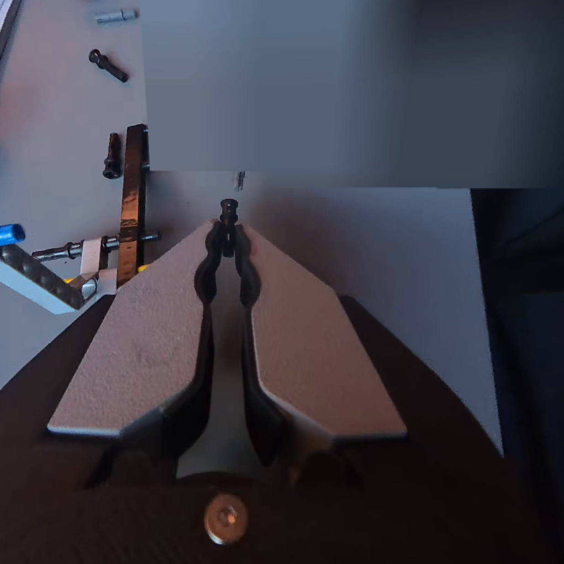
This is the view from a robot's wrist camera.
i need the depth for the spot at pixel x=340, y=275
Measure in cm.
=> 16.8 cm
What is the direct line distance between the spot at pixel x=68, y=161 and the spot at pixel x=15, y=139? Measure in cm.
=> 3.3 cm
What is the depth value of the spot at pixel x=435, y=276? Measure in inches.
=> 6.8 in
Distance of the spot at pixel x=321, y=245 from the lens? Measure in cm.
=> 17.1 cm
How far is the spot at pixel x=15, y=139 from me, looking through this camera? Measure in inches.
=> 6.6 in
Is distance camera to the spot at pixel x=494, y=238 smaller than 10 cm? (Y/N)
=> N
